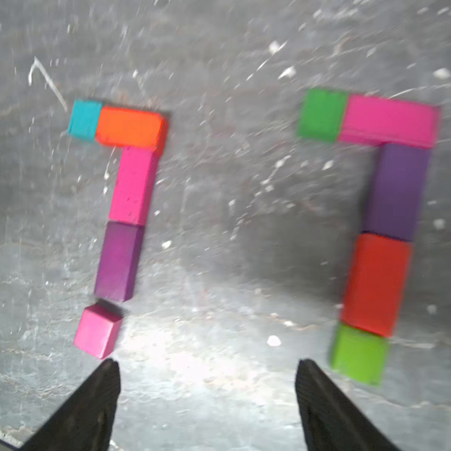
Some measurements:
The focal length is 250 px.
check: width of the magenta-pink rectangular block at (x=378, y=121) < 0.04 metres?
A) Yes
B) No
A) Yes
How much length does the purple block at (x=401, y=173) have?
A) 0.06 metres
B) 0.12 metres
A) 0.06 metres
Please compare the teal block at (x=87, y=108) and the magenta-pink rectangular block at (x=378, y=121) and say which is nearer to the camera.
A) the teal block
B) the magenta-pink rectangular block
B) the magenta-pink rectangular block
